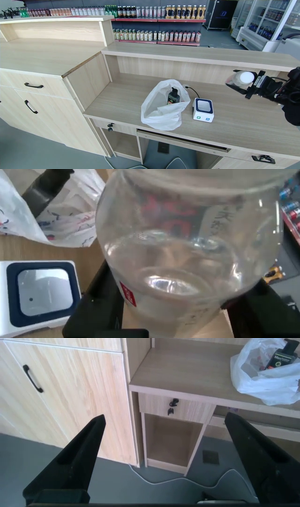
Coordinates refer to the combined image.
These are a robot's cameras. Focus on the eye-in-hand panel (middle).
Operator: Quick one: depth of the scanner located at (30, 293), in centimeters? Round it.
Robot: 25 centimeters
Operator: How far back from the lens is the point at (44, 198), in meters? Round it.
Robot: 0.29 meters
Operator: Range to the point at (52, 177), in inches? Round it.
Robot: 11 inches
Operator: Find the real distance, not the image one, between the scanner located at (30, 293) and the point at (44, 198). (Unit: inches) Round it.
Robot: 6 inches
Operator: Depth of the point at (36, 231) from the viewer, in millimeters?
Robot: 280 millimeters
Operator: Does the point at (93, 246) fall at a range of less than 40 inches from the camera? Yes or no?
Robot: Yes
